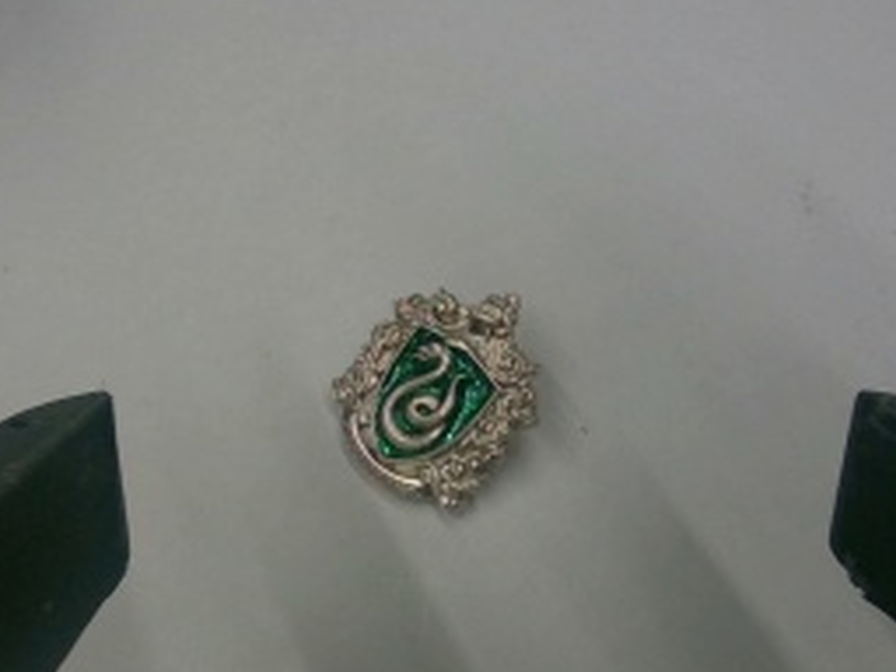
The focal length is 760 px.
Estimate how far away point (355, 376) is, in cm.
13.5
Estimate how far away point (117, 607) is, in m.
0.13
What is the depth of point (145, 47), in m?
0.20
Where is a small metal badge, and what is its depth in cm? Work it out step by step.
Position in the image: (432, 393)
Endpoints: (371, 473), (516, 302)
Span in pixels = sqrt((516 - 371)^2 + (473 - 302)^2) = 224 px
Physical span ≈ 3.8 cm
Depth = focal length * physical span / span in pixels = 760 * 3.8 / 224 = 12.9 cm
